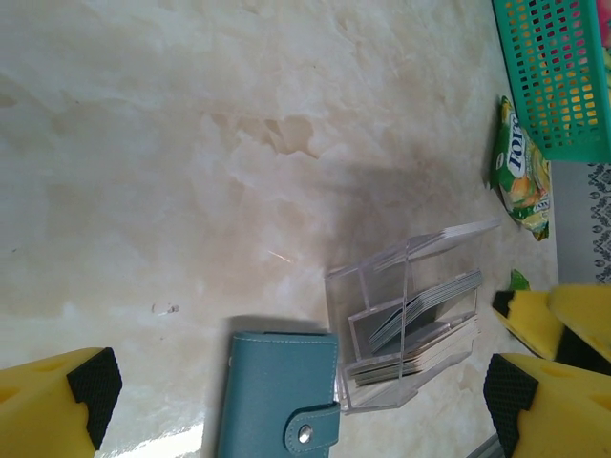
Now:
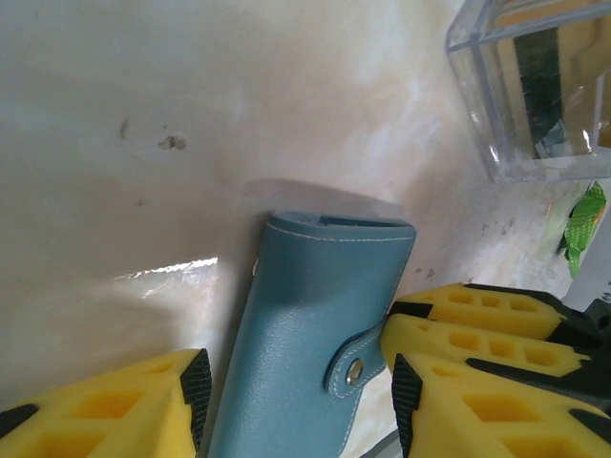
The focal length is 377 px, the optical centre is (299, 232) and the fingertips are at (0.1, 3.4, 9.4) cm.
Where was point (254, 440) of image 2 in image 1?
out of view
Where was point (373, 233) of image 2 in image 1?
[301, 338]
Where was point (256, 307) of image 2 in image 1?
[229, 385]
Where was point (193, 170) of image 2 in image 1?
[184, 319]
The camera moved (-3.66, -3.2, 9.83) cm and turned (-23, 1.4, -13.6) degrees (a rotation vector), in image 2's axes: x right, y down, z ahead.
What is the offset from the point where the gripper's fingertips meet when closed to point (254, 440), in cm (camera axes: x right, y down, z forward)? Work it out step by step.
Same point in image 1: out of view, so can't triangulate
Depth ≈ 11.2 cm
Right of the camera = (x − centre x) × depth / focal length = (254 − 299) × 11.2 / 377 = -1.3 cm
Down from the camera = (y − centre y) × depth / focal length = (440 − 232) × 11.2 / 377 = 6.2 cm
Offset = (right, down, depth) − fingertips = (-1.3, 6.2, 11.2) − (0.1, 3.4, 9.4) = (-1.4, 2.8, 1.8) cm
Would the fingertips close on that exact spot? no
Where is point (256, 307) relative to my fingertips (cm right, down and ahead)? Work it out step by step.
Same point in image 1: (229, 385)
Lens distortion: small
Corrected for the turn = (229, 385) rotated by (23, -1.4, 13.6) degrees = (210, 208)
Shift in y = 208 − 307 = -99 px
Pixels from centre = 208 − 232 = -24 px
Depth = (focal length × move down − pixels from centre × move ahead) / shift = (377 × (-3.2) − (-24) × 9.83) / (-99) = (-1206.4 − (-235.92)) / (-99) = -970.48 / (-99) = 9.8 cm
Right of the camera = (x − centre x) × depth / focal length = (256 − 299) × 9.8 / 377 = -1.1 cm
Down from the camera = (y − centre y) × depth / focal length = (307 − 232) × 9.8 / 377 = 1.9 cm
Offset = (right, down, depth) − fingertips = (-1.1, 1.9, 9.8) − (0.1, 3.4, 9.4) = (-1.2, -1.5, 0.4) cm
Would the fingertips close on that exact spot? maybe
